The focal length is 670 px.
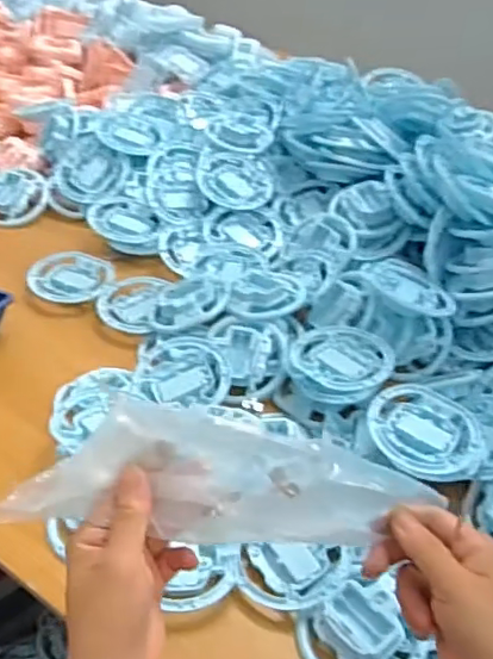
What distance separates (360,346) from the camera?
722 millimetres

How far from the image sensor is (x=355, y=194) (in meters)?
0.874

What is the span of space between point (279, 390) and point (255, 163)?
0.391 m

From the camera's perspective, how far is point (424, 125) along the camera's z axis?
93.6 cm

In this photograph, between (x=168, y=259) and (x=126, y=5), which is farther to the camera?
(x=126, y=5)

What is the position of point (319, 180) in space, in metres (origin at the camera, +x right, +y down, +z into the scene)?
(0.101, -0.201, 0.955)

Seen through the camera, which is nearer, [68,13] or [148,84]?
[148,84]

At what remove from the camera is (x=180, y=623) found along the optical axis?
20.16 inches

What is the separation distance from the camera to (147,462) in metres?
0.367

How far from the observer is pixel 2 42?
136.3cm

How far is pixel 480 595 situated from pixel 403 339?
406mm

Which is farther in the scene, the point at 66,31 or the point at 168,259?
the point at 66,31

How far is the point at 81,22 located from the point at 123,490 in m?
1.169

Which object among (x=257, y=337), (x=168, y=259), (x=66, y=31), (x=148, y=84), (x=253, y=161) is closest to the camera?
(x=257, y=337)

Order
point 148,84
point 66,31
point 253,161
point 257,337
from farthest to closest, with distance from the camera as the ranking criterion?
point 66,31, point 148,84, point 253,161, point 257,337

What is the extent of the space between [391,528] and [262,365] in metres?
0.345

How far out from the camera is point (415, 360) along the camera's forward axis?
753 millimetres

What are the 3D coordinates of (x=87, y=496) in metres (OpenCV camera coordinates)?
(-0.087, 0.092, 0.357)

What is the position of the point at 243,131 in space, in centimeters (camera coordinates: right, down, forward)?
(-0.4, -27.2, 98.0)

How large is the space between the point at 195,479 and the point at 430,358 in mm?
447

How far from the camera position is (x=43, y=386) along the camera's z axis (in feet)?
2.370

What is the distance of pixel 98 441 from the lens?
0.363 metres

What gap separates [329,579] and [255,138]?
2.119 feet
